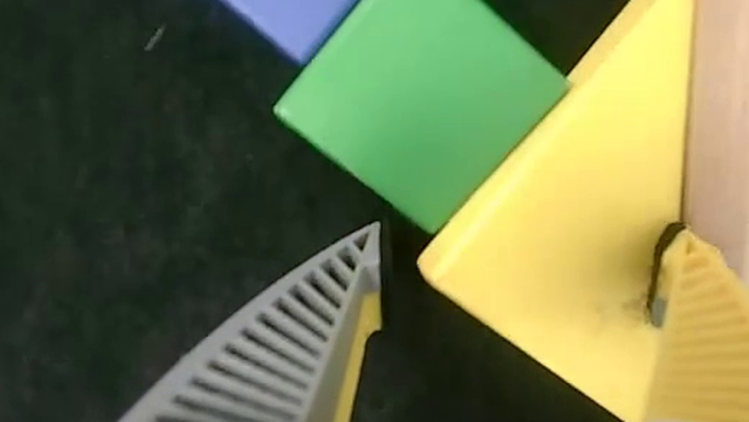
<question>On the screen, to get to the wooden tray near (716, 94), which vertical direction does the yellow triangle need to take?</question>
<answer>up</answer>
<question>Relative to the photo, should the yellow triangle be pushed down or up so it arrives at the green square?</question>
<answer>up</answer>
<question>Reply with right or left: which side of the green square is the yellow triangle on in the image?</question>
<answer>right</answer>
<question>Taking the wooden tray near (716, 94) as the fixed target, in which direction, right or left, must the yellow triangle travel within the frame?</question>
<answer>right</answer>
